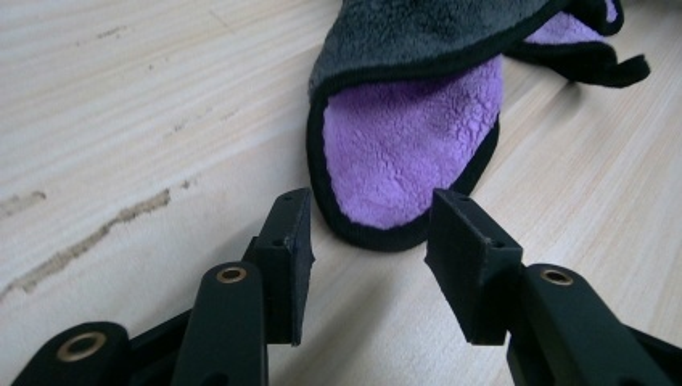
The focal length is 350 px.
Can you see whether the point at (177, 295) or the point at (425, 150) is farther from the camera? The point at (425, 150)
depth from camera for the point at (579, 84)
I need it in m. ~0.203m
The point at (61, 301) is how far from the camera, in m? ~0.101m
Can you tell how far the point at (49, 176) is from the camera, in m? ~0.117m
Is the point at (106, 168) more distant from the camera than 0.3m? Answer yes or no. No
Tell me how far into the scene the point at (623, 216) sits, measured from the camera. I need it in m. ~0.161m
